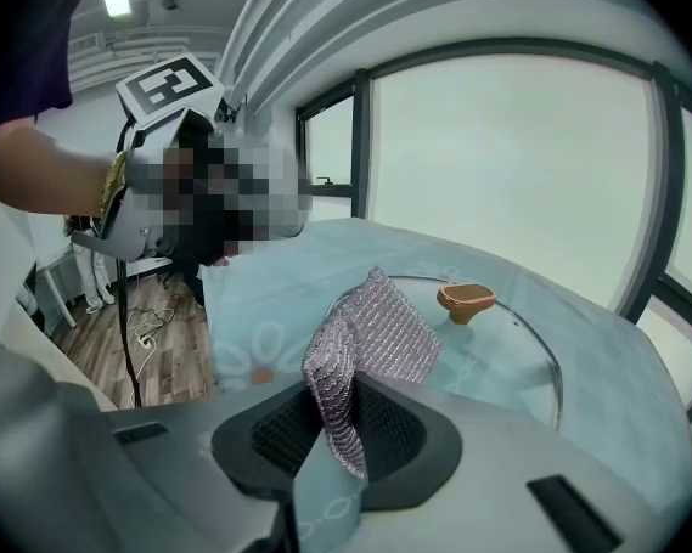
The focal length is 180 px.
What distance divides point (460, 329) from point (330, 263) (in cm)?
28.2

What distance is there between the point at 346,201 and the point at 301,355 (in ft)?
4.92

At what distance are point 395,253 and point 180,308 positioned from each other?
6.248 ft

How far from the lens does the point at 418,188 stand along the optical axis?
40.39 inches

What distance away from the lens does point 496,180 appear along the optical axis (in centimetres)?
69.0

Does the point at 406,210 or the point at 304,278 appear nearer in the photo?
the point at 304,278

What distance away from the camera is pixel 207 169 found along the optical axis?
10.0cm

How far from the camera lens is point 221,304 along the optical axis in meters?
0.24

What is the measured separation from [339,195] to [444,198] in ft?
2.89

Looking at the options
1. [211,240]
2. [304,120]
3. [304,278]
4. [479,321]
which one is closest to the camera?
[211,240]

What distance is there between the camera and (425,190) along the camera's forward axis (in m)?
1.00

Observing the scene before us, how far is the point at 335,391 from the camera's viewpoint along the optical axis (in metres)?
0.08

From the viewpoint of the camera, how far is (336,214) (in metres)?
1.65

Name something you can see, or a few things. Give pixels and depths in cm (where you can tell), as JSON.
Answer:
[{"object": "lid", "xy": [510, 353]}, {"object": "knob", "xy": [467, 299], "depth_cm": 16.7}, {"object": "scrub cloth", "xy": [376, 328]}]

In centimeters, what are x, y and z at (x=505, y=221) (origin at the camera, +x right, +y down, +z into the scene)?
(76.9, -26.9, 71.7)

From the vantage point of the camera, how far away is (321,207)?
1.79 meters

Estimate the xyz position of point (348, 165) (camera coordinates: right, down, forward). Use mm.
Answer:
(25, -906, 1383)

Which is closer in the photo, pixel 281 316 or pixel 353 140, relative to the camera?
pixel 281 316
